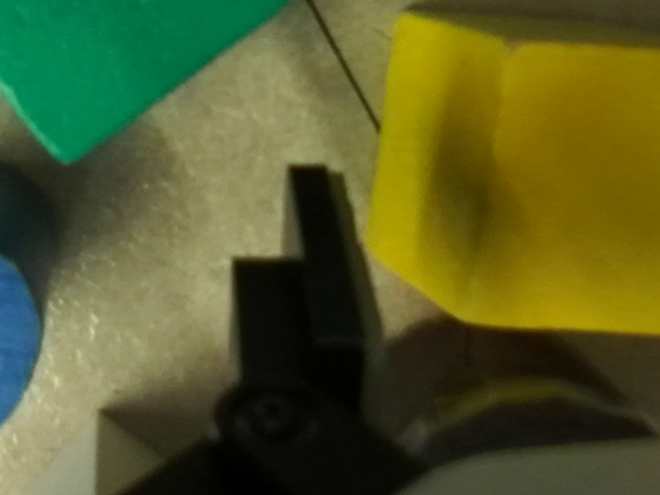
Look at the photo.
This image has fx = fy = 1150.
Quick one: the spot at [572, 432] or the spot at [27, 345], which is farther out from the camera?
spot at [572, 432]
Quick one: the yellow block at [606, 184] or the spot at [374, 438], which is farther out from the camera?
yellow block at [606, 184]
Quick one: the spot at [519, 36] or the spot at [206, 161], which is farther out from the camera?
spot at [206, 161]
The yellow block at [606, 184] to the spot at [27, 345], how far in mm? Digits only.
81
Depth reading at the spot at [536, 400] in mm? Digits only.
179
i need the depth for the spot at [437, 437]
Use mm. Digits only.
176
